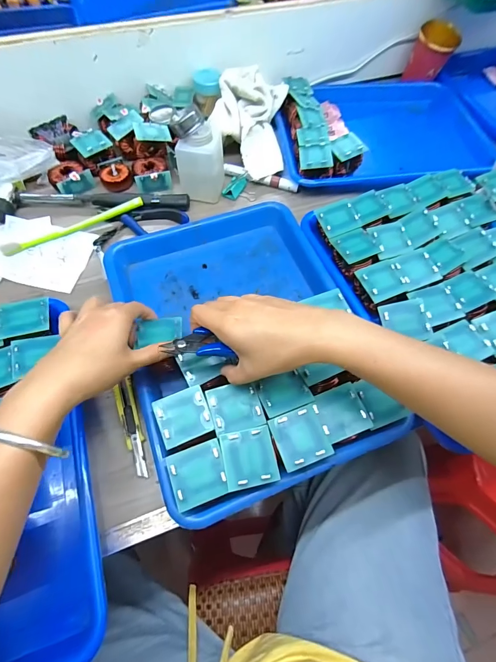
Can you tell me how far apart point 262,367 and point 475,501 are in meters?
0.557

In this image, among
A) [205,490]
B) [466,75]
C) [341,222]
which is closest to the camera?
[205,490]

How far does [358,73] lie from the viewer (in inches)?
25.27

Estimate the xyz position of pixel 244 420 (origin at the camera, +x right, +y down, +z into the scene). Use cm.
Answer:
(-0.3, 8.1, 29.9)

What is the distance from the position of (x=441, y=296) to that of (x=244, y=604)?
479 mm

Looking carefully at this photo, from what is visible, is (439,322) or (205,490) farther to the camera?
(439,322)

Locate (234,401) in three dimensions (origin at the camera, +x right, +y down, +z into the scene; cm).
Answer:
(-1.3, 6.6, 30.6)

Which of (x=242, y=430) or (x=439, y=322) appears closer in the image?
(x=242, y=430)

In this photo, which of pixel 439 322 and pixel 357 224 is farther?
pixel 357 224

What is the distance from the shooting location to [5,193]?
0.461 meters

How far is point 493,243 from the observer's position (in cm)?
40.1

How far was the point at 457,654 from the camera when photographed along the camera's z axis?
1.185 ft

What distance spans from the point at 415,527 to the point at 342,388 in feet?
0.842

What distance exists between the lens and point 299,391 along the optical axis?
0.311m

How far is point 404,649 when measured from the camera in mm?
350

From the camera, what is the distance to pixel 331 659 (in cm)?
32.9

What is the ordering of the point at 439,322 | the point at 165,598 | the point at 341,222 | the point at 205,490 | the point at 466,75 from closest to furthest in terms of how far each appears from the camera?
the point at 205,490 < the point at 439,322 < the point at 341,222 < the point at 165,598 < the point at 466,75

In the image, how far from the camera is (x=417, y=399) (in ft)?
0.774

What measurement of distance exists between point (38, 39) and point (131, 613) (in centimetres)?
79.3

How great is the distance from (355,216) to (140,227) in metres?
0.286

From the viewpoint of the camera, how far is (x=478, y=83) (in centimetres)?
74.4

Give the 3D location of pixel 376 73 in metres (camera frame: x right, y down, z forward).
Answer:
(0.254, -0.508, 0.650)

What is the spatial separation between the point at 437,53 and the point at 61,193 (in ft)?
2.267
